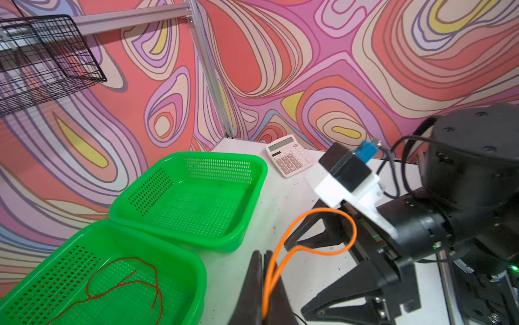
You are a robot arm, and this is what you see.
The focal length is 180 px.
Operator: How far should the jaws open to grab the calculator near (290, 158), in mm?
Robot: Around 119 mm across.
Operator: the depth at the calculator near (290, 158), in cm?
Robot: It's 61.1 cm away.
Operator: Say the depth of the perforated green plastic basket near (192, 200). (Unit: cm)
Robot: Around 56.6 cm.
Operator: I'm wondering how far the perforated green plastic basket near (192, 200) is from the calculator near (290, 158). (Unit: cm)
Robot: About 34.2 cm.
